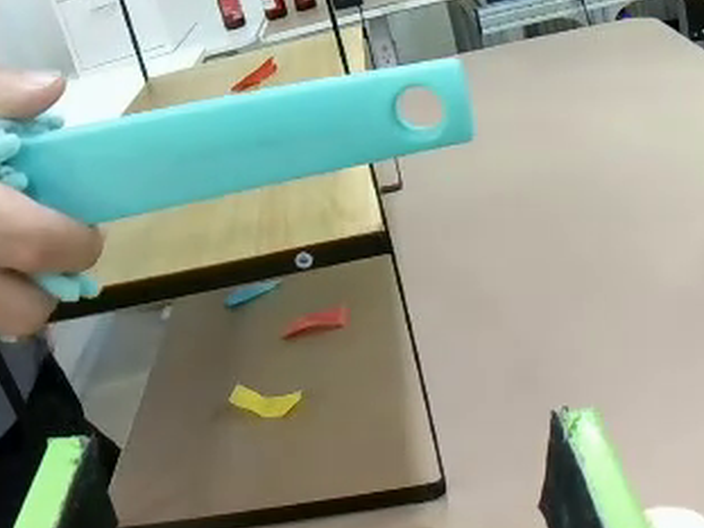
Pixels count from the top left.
What's the distance to the spot at pixel <610, 393> from the camera position, in cm?
=> 46.3
between the spot at pixel <59, 511> and the spot at pixel <5, 166> which is further from camera
=> spot at pixel <5, 166>
Let me know whether the spot at pixel <37, 128> is farther from the camera than 53 centimetres.
=> no
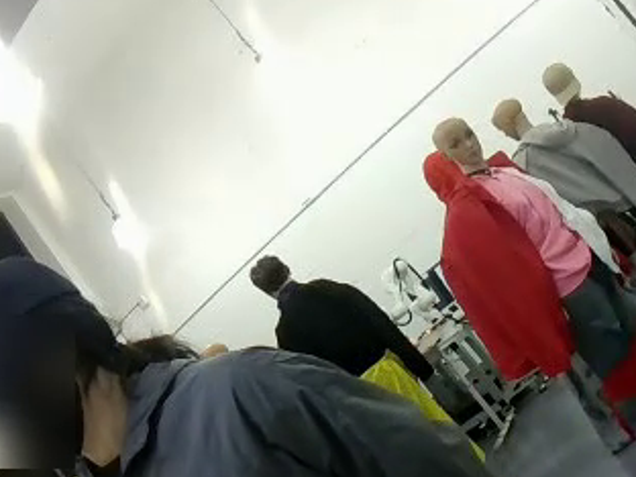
What's the distance to the spot at pixel <316, 213> from the camera position, in cm?
=> 552.5
between the spot at pixel <151, 68> and the spot at pixel <427, 319> which is further from camera
=> spot at pixel <151, 68>
Let me know whether the spot at pixel <443, 104> is farther from the camera than 700 centimetres.
=> no
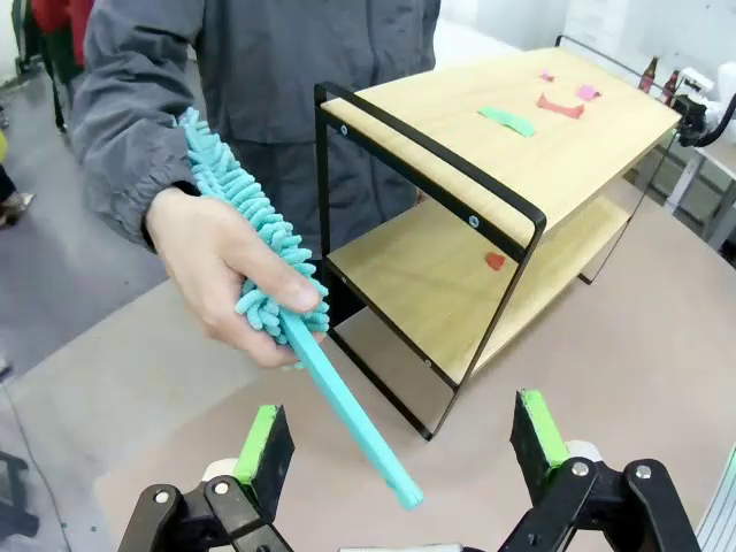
What's the distance to the spot at pixel <366, 384> from the camera position, in cm?
=> 53.6
between the spot at pixel <101, 18> and the spot at pixel <421, 25> which is further from camera
=> spot at pixel <421, 25>
Let me know whether the spot at pixel <630, 255> is farther from the camera than 37 centimetres.
=> yes
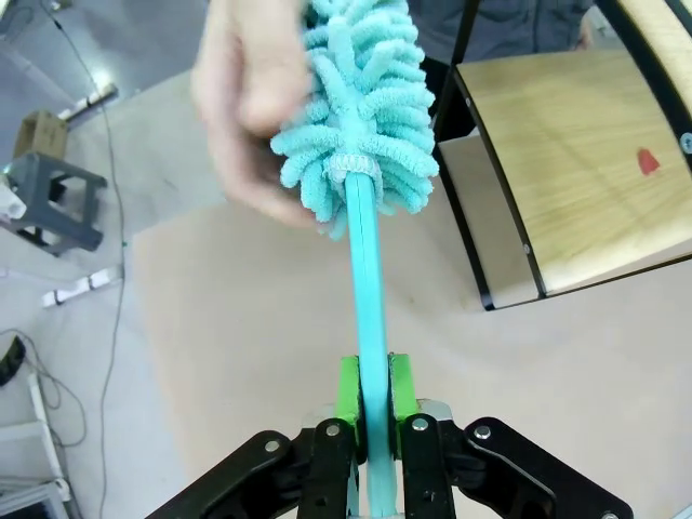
What's the distance to the spot at pixel <144, 244> from the camera position, in cm?
=> 45.9
between the spot at pixel <95, 144> and the spot at pixel <407, 417> which is further from camera
=> spot at pixel <95, 144>
Let me know whether the spot at pixel <629, 45> is farther from the camera than 20 centimetres.
=> no
